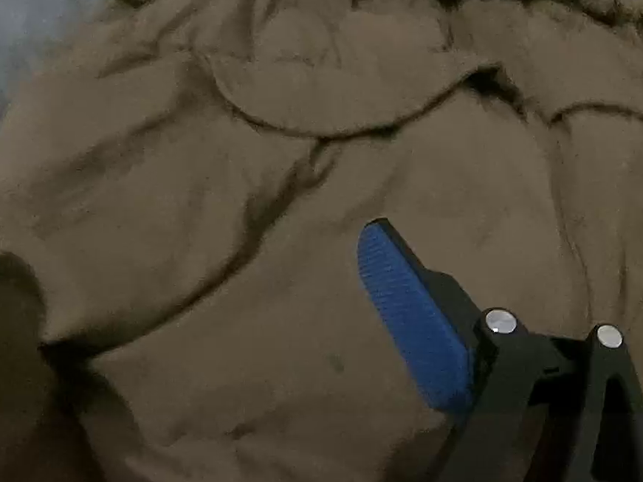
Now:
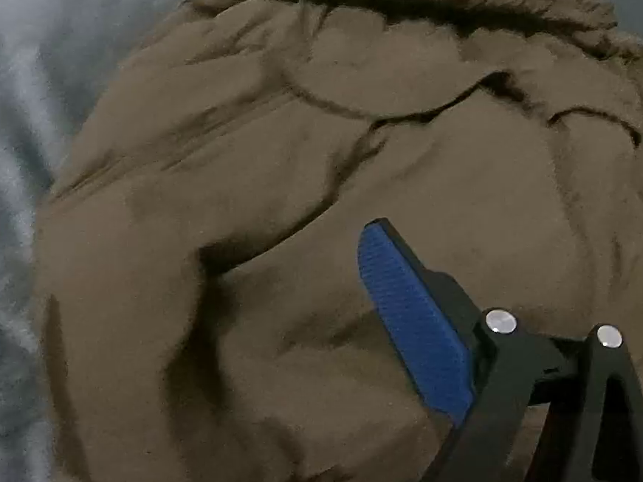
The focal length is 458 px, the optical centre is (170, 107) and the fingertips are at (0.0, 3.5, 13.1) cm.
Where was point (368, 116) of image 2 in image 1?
[311, 136]
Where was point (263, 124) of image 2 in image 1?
[168, 158]
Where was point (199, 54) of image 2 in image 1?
[111, 64]
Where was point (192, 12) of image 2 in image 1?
[116, 6]
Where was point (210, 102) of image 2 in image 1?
[98, 136]
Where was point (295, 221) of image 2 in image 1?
[192, 292]
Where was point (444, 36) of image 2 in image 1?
[424, 12]
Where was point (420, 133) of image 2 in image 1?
[379, 152]
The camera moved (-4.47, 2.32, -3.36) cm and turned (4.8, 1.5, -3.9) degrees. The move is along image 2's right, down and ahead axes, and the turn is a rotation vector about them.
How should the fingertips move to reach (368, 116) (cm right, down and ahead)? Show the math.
Match in image 1: (311, 136)
Lens distortion: too large to triangulate
Depth ≈ 19.7 cm
Right of the camera ≈ 9.1 cm
Down from the camera ≈ 0.4 cm
Offset = (right, down, depth) − fingertips = (9.1, 0.4, 19.7) − (0.0, 3.5, 13.1) = (9.1, -3.1, 6.6) cm
Is that point where the fingertips would close? no
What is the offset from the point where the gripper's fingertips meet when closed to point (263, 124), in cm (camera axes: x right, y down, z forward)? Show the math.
Match in image 1: (168, 158)
Lens distortion: small
With the camera's turn undone = (168, 158) rotated by (-4.8, -1.5, 3.9) degrees = (151, 197)
Shift in x = 151 − 263 = -112 px
Pixels from centre = 151 − 170 = -19 px
Depth = (focal length × move right − pixels from centre × move ahead) ÷ shift = (458 × (-4.47) − (-19) × (-3.36)) ÷ (-112) = (-2047.26 − 63.84) ÷ (-112) = -2111.1 ÷ (-112) = 18.8 cm
Right of the camera = (x − centre x) × depth ÷ focal length = (263 − 170) × 18.8 ÷ 458 = 3.8 cm
Down from the camera = (y − centre y) × depth ÷ focal length = (124 − 107) × 18.8 ÷ 458 = 0.7 cm
Offset = (right, down, depth) − fingertips = (3.8, 0.7, 18.8) − (0.0, 3.5, 13.1) = (3.8, -2.8, 5.7) cm
Is that point where the fingertips would close? no
